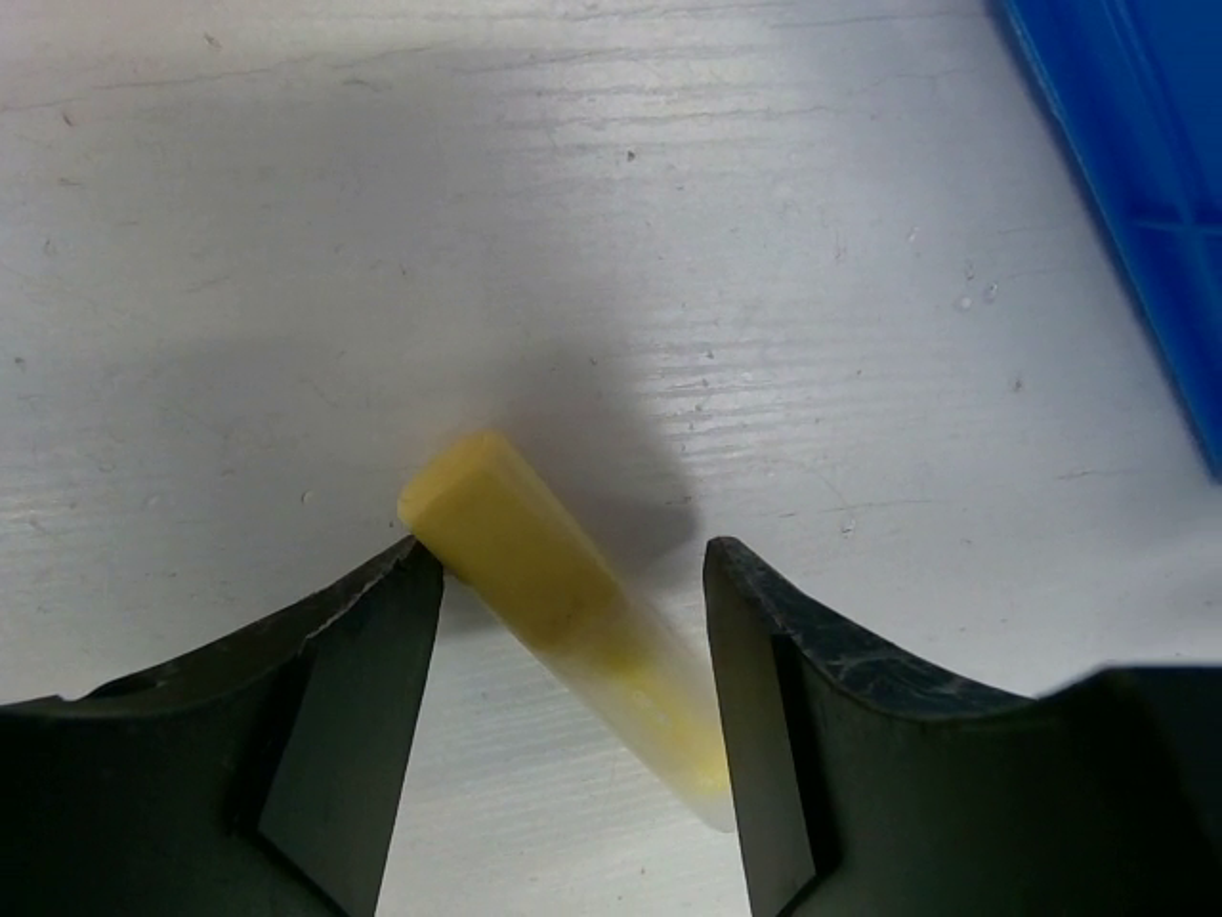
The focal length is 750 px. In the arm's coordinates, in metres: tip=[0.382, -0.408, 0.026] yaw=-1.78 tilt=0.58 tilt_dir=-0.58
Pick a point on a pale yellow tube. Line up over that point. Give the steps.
Pale yellow tube: at (478, 507)
Where the gripper would land: (569, 550)
Error right in the image ~ -0.017 m
Error up in the image ~ 0.014 m
Image right, in the arm's axes = (cos(yaw), sin(yaw)) = (cos(-1.78), sin(-1.78)) = (-0.208, -0.978)
Image up, in the arm's axes = (-sin(yaw), cos(yaw)) = (0.978, -0.208)
Move = error right * image right + error up * image up = -0.017 * (-0.208, -0.978) + 0.014 * (0.978, -0.208) = (0.017, 0.014) m
New position = tip + move = (0.382, -0.408) + (0.017, 0.014) = (0.399, -0.394) m
Length of the move = sqrt(0.017**2 + 0.014**2) = 0.022 m
Already lined up (within 0.02 m)? 0.022 >= 0.02, so no
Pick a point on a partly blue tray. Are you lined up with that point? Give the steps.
Partly blue tray: at (1127, 67)
Where the gripper would land: (569, 550)
Error right in the image ~ 0.088 m
Error up in the image ~ 0.086 m
Image right, in the arm's axes = (cos(yaw), sin(yaw)) = (cos(-1.78), sin(-1.78)) = (-0.208, -0.978)
Image up, in the arm's axes = (-sin(yaw), cos(yaw)) = (0.978, -0.208)
Move = error right * image right + error up * image up = 0.088 * (-0.208, -0.978) + 0.086 * (0.978, -0.208) = (0.066, -0.104) m
New position = tip + move = (0.382, -0.408) + (0.066, -0.104) = (0.448, -0.512) m
Length of the move = sqrt(0.066**2 + (-0.104)**2) = 0.123 m
Lined up (within 0.02 m)? 0.123 >= 0.02, so no
